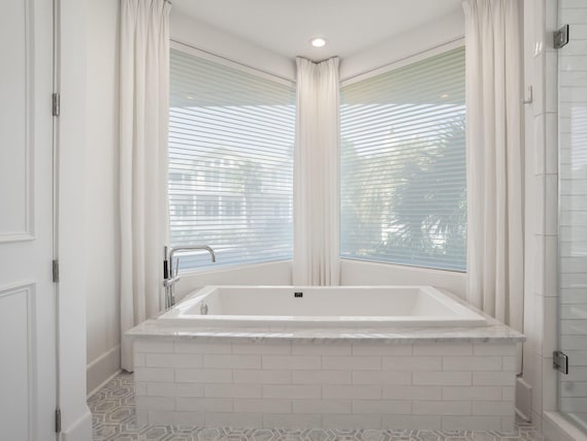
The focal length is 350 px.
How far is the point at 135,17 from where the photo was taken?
238cm

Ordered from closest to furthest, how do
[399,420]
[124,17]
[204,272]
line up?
[399,420] < [124,17] < [204,272]

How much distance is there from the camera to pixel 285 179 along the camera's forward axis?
3416 mm

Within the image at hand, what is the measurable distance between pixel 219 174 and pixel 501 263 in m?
2.22

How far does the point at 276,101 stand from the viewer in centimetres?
334

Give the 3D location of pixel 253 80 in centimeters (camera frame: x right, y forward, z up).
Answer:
(-36, 321, 129)

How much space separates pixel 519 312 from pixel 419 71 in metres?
1.99

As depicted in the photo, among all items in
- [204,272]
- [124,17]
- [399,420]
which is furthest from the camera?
[204,272]

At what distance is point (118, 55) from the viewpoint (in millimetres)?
2353

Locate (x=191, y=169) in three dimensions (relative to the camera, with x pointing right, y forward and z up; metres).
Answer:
(-0.81, 2.81, 0.40)

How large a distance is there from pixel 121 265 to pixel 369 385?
1720 millimetres

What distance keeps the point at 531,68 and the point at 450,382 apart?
5.40 feet

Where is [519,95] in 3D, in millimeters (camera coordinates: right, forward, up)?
(1385, 2089, 764)

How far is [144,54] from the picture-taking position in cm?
241

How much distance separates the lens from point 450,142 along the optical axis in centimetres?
267

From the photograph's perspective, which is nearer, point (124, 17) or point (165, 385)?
point (165, 385)

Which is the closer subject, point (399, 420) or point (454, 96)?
point (399, 420)

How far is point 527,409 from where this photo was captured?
1.78m

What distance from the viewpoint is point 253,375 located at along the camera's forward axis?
1.73 m

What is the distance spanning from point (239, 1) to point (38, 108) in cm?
173

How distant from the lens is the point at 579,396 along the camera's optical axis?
157 centimetres

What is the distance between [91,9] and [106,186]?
1.06m
